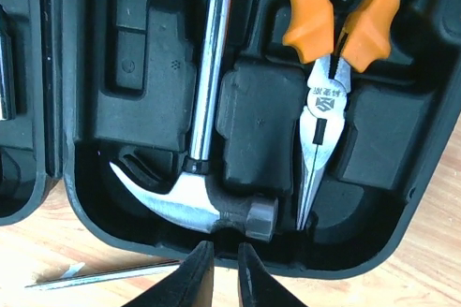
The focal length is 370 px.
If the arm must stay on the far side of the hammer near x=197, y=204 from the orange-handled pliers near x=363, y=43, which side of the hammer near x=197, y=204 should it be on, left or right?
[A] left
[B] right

A

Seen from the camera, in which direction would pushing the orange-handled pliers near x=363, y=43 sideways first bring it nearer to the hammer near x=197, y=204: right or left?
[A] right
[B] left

B

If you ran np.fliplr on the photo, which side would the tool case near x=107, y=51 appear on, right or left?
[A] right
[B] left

A

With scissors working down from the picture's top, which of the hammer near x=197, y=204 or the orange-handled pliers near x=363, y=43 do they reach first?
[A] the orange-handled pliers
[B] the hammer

A

